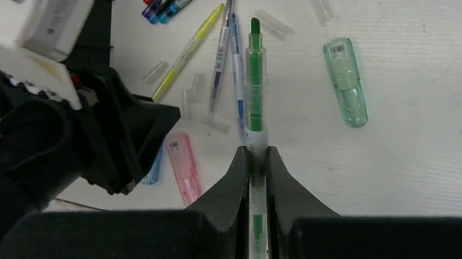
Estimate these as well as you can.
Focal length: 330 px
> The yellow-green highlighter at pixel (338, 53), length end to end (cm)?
8.6 centimetres
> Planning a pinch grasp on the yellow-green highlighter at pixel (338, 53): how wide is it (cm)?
2.4 centimetres
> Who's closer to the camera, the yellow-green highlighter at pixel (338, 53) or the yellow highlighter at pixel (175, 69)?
the yellow-green highlighter
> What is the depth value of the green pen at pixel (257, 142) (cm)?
13.4 centimetres
